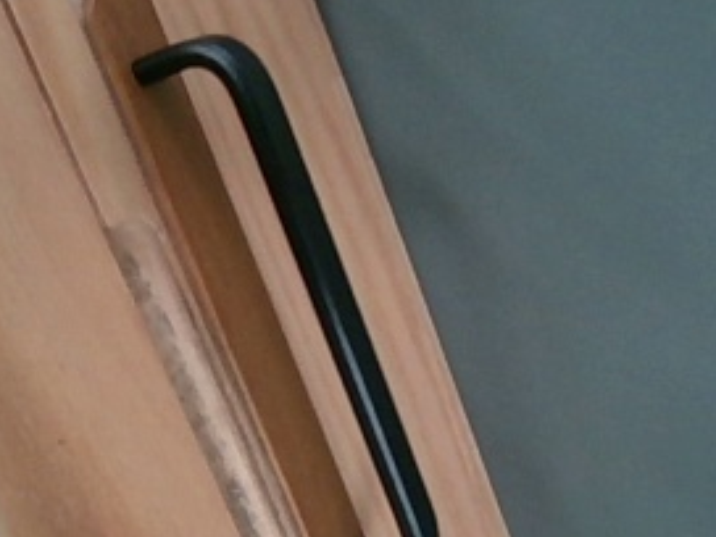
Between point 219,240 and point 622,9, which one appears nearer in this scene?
point 219,240

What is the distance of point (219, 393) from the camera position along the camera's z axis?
0.272 meters

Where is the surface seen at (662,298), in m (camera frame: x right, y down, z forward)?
(0.108, 0.012, 0.374)

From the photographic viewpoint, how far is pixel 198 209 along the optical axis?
28.0 cm

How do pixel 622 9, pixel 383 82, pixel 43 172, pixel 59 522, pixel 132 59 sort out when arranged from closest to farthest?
pixel 59 522
pixel 43 172
pixel 132 59
pixel 622 9
pixel 383 82

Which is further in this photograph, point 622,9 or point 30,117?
point 622,9

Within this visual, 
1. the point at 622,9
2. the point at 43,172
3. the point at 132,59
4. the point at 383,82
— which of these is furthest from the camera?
the point at 383,82

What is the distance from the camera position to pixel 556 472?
41.4 centimetres

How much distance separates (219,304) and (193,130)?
4.9 cm

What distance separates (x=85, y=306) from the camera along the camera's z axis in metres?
0.232

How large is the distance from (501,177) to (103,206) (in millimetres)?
176

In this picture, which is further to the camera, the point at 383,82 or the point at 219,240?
the point at 383,82

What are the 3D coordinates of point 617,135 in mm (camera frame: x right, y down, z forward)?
(88, -45, 361)

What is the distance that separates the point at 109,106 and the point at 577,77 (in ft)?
0.564

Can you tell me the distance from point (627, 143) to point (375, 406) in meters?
0.144

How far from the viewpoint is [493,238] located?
390 millimetres

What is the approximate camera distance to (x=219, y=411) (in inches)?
10.61

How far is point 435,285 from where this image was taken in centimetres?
40.6

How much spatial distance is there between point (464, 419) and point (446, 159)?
0.108 metres

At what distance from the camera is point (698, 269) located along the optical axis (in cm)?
36.6

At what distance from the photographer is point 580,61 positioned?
0.358 meters

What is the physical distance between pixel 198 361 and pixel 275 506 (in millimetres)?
49

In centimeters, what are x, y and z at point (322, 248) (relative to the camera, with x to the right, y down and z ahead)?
(-1.0, -0.5, 27.2)
